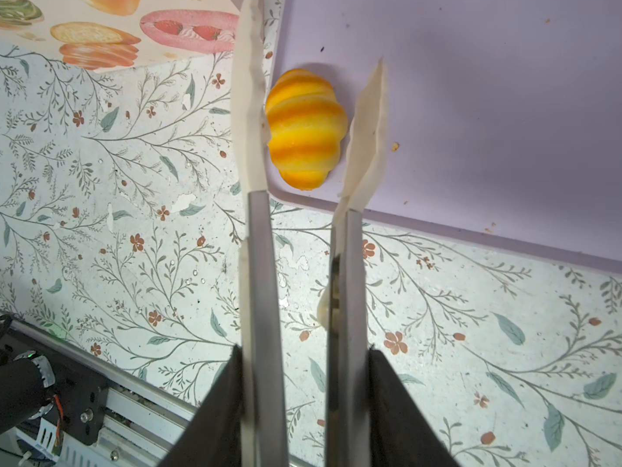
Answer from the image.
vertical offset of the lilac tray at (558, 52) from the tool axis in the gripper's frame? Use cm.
up by 8.1
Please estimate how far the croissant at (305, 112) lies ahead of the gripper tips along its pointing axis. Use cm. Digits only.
15.5
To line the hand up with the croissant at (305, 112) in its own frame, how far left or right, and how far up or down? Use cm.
left by 0.1 and up by 4.4
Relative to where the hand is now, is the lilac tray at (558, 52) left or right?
right
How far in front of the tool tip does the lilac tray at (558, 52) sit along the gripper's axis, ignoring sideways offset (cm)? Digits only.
16.5
